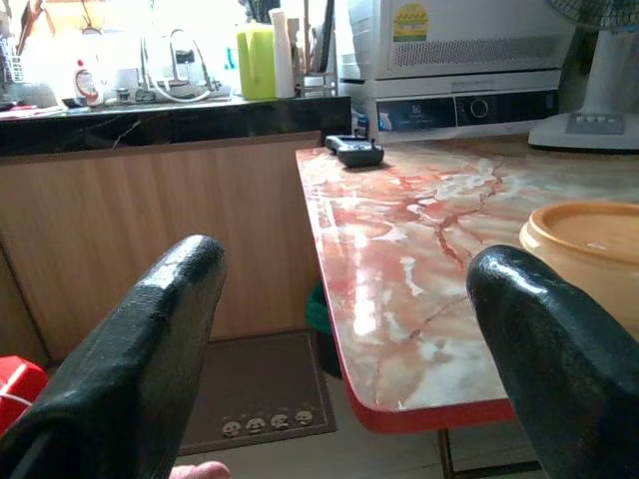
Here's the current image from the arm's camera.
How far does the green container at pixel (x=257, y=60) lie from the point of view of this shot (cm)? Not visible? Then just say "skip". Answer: Close to 115.1 cm.
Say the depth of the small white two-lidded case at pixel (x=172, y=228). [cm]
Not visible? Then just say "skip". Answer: skip
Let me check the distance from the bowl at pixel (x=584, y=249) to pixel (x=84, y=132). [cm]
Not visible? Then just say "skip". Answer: Roughly 116.5 cm in a straight line.
